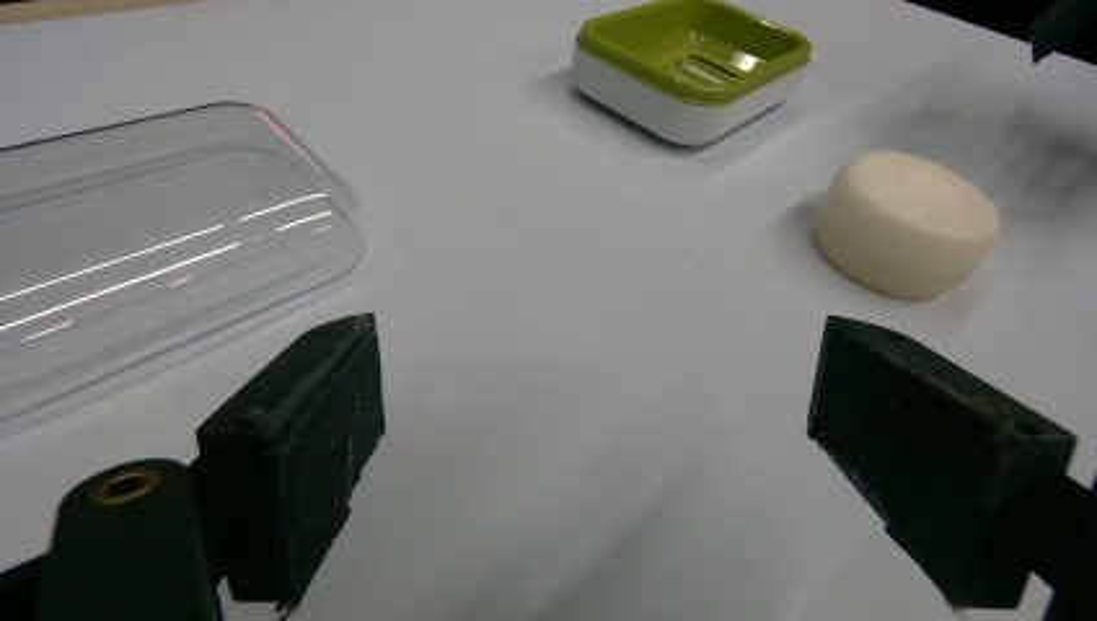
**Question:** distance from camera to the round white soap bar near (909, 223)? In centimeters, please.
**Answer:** Depth: 21.6cm.

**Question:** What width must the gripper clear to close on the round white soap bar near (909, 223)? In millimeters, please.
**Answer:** It measures about 63mm.

